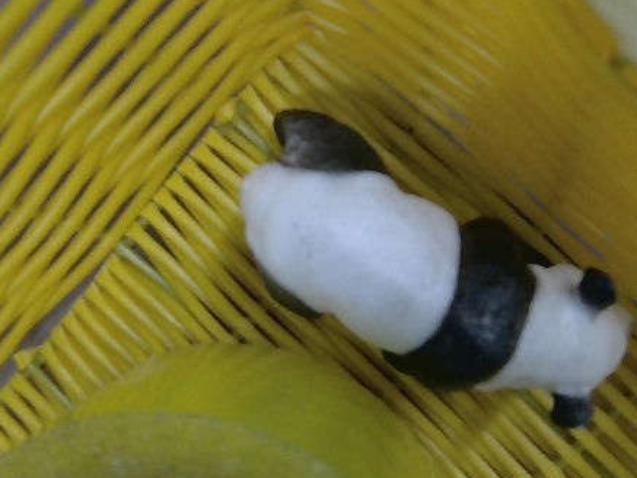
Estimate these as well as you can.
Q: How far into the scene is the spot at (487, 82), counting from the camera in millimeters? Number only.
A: 129
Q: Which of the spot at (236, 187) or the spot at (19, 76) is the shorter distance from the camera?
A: spot at (19, 76)
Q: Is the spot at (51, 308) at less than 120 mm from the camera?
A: No.
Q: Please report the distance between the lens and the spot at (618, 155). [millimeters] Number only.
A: 114
